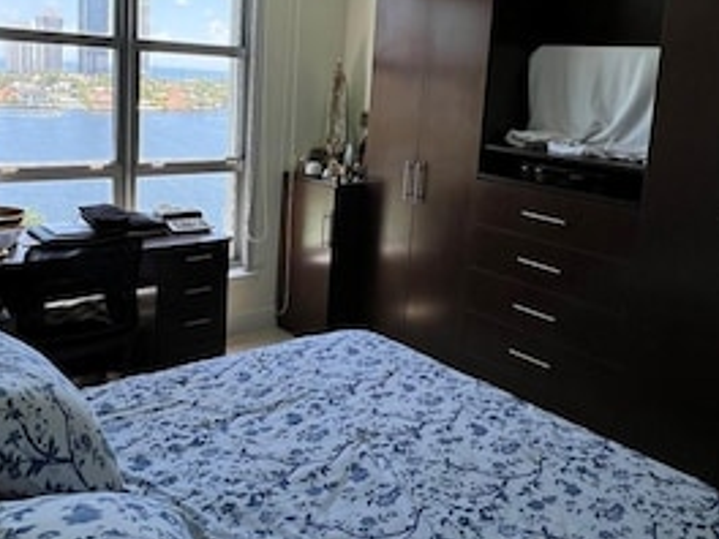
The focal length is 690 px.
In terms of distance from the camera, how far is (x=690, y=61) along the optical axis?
98.6 inches

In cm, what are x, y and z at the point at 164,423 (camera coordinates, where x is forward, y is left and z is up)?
(189, 51, -39)

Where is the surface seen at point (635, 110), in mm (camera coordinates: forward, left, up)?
(2923, -1211, 715)

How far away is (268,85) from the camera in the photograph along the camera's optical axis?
3.94 meters

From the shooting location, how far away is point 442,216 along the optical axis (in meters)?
3.51

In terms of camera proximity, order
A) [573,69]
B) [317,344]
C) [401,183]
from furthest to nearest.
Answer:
1. [401,183]
2. [573,69]
3. [317,344]

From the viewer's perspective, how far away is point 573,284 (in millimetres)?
3033

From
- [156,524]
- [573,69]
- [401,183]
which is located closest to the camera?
[156,524]

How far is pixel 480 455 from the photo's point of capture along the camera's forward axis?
1823 mm

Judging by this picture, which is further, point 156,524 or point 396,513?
point 396,513

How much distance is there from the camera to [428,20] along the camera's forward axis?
11.0 ft

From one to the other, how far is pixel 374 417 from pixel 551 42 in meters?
2.28

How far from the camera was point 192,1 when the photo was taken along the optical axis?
358cm

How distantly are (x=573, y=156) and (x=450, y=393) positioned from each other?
1402 millimetres

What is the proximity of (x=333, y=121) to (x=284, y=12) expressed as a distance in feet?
2.39

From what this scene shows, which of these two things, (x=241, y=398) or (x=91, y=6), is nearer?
(x=241, y=398)

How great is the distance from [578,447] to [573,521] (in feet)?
1.06

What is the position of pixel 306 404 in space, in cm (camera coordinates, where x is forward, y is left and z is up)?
(203, 15, -36)

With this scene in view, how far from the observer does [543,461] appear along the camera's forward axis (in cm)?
181

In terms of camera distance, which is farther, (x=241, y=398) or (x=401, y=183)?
(x=401, y=183)

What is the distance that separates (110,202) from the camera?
363 centimetres

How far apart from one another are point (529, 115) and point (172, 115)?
192 centimetres

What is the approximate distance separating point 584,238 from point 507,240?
1.30 ft
